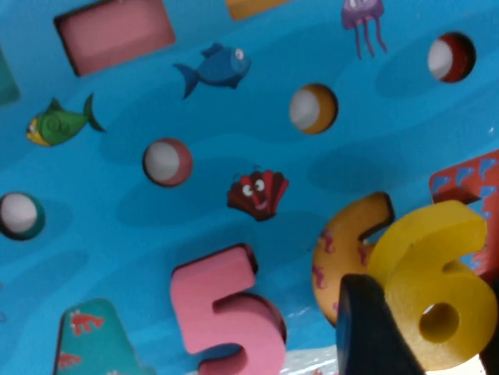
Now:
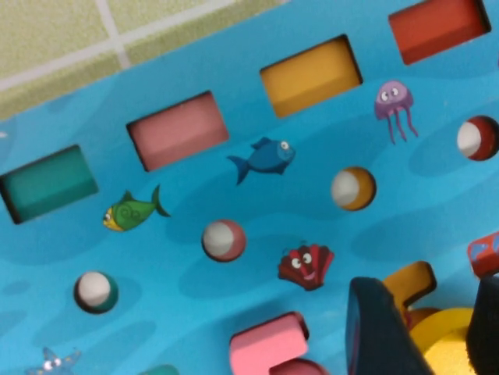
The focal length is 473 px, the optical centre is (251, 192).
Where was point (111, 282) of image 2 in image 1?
[38, 205]
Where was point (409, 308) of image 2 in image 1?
[364, 242]
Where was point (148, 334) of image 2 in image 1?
[79, 264]
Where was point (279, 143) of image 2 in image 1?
[233, 51]
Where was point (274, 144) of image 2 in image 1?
[228, 52]
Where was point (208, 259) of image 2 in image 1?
[149, 183]
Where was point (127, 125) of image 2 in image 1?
[55, 19]
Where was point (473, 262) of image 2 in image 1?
[434, 196]
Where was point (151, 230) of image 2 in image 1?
[83, 146]
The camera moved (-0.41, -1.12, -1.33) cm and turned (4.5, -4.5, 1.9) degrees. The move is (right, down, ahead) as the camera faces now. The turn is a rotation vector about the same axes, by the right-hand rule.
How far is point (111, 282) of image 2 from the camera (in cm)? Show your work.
Same point in image 1: (38, 205)
Lens distortion: small
Without the rotation = (38, 205) rotated by (-4.5, 4.5, -1.9) degrees = (81, 248)
Shift in y = 248 - 282 = -34 px
Pixels from centre = 248 - 192 = 56 px
Depth = (focal length × move down - pixels from centre × move ahead) / shift = (473 × (-1.12) - 56 × (-1.33)) / (-34) = (-529.76 - (-74.48)) / (-34) = -455.28 / (-34) = 13.4 cm
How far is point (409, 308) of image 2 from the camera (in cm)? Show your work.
Same point in image 1: (364, 242)
Lens distortion: small
Without the rotation = (364, 242) rotated by (-4.5, 4.5, -1.9) degrees = (408, 277)
Shift in y = 277 - 308 = -31 px
Pixels from centre = 277 - 192 = 85 px
Depth = (focal length × move down - pixels from centre × move ahead) / shift = (473 × (-1.12) - 85 × (-1.33)) / (-31) = (-529.76 - (-113.05)) / (-31) = -416.71 / (-31) = 13.4 cm
